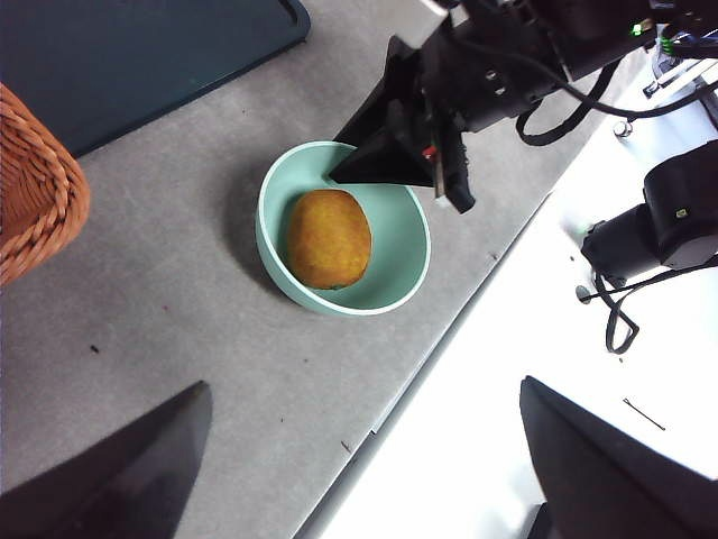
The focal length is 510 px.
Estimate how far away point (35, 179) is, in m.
0.246
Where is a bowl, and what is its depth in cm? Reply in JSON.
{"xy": [393, 280], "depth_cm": 34.7}
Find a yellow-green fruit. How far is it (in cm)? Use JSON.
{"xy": [330, 235], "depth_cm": 32.5}
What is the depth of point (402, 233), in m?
0.364
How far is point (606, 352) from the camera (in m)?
0.479
